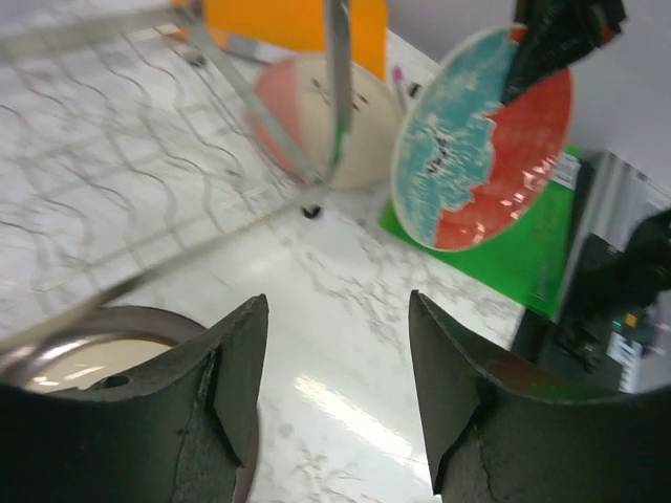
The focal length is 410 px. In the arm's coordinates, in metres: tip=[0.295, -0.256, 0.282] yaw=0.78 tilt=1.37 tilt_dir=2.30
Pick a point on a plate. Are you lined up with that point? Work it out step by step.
Plate: pixel (474, 157)
Going straight down, the gripper lands at: (271, 405)
Gap right in the picture ≈ 0.176 m
Gap up in the picture ≈ 0.224 m
Picture right, in the arm's axes = (cos(yaw), sin(yaw)) = (cos(0.78), sin(0.78)) = (0.711, 0.703)
Picture up, in the arm's axes = (-sin(yaw), cos(yaw)) = (-0.703, 0.711)
Move = gap right × picture right + gap up × picture up = 0.176 × (0.711, 0.703) + 0.224 × (-0.703, 0.711) = (-0.032, 0.283) m
Target = tip + move = (0.295, -0.256) + (-0.032, 0.283) = (0.263, 0.027) m
Length of the move = √((-0.032)² + 0.283²) = 0.285 m
Lined up (within 0.02 m)? 0.285 ≥ 0.02, so no
